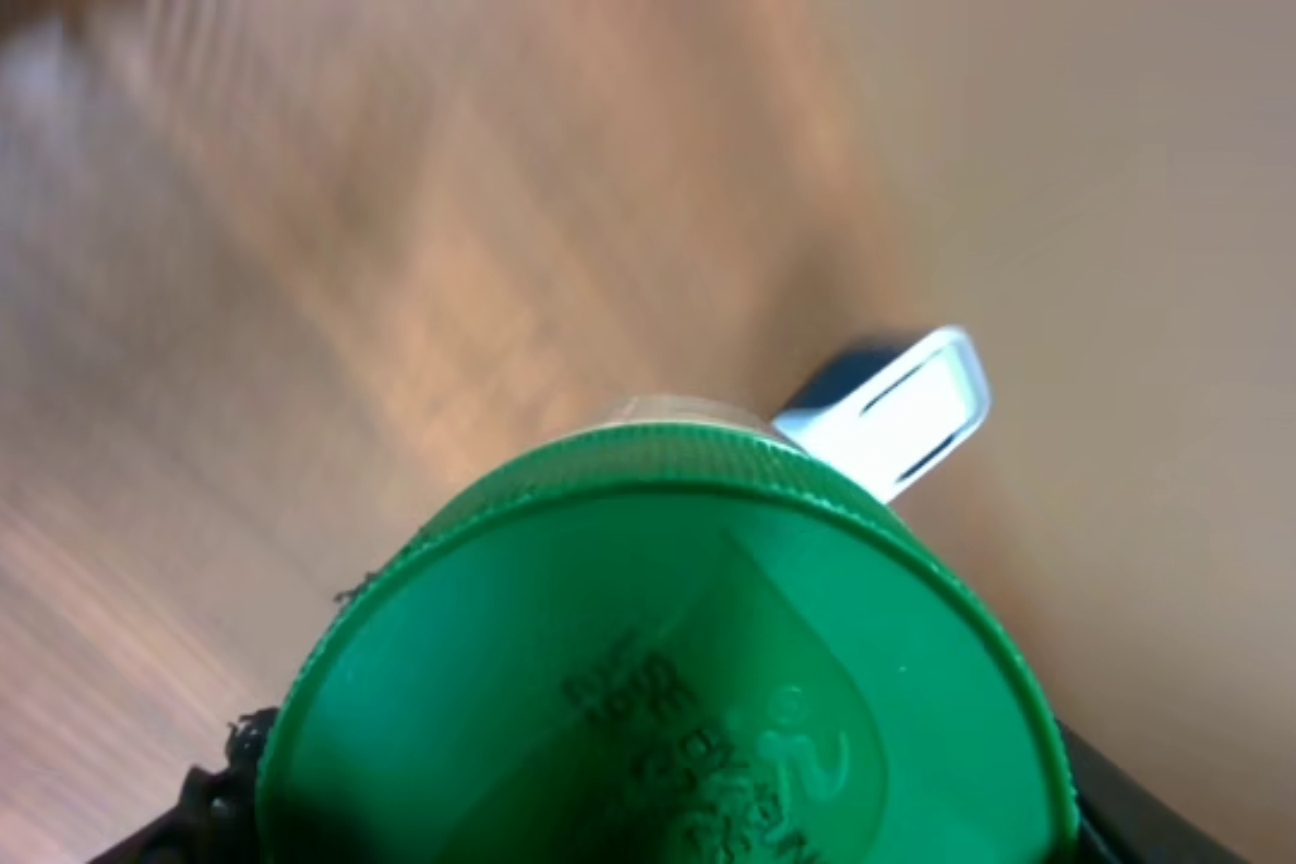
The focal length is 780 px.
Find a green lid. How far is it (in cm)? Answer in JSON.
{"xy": [663, 663], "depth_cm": 6.9}
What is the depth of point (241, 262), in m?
0.344
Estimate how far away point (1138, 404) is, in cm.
55.6
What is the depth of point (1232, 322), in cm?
47.0
